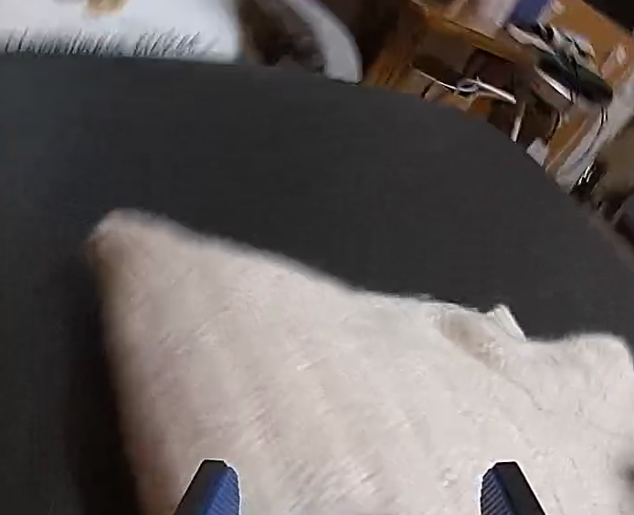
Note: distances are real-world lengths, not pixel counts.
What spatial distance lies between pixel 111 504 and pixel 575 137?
2.16 meters

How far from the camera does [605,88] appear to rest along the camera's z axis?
168.5 cm

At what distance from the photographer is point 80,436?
0.603 feet

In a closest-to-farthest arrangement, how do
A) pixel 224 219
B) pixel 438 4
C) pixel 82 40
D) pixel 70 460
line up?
pixel 70 460
pixel 224 219
pixel 82 40
pixel 438 4

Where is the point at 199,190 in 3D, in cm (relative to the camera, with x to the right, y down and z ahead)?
(-6.9, -4.0, 32.7)

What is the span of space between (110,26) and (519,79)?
1.30 m

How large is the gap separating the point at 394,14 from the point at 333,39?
56.2 cm

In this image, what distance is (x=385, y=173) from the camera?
0.45 meters

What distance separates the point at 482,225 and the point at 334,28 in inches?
16.60

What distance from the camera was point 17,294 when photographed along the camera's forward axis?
0.22m

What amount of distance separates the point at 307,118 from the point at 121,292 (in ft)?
1.04

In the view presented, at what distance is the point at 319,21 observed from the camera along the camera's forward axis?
0.74 meters

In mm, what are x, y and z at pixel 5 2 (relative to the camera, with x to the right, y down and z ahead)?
(-395, -332, 584)

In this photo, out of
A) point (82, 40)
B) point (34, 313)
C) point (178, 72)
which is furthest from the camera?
point (82, 40)

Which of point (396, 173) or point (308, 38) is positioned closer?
point (396, 173)

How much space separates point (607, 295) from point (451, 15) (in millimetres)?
903

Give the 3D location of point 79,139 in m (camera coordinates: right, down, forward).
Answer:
(-0.142, -0.073, 0.311)

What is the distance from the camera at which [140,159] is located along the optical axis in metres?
0.32

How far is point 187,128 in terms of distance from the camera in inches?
14.65

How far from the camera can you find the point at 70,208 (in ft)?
0.88

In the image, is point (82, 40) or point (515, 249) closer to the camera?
point (515, 249)

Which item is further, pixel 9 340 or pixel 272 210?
pixel 272 210

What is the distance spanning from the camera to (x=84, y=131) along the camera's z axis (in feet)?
1.04
